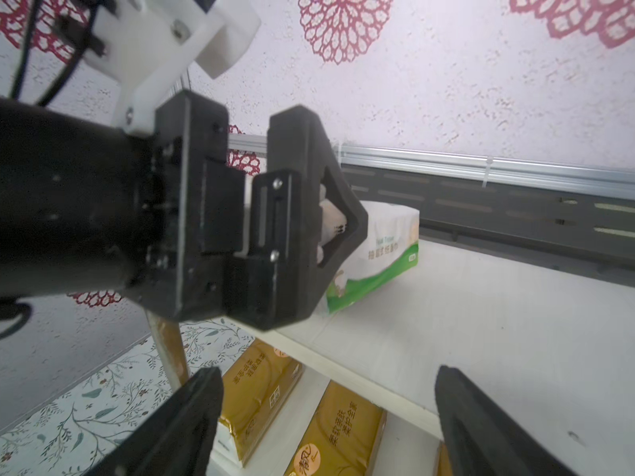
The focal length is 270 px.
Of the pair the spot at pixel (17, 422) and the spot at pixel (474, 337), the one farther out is the spot at pixel (17, 422).
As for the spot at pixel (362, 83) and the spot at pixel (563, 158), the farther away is the spot at pixel (362, 83).
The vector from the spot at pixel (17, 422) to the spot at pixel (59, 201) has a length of 77.5 centimeters.
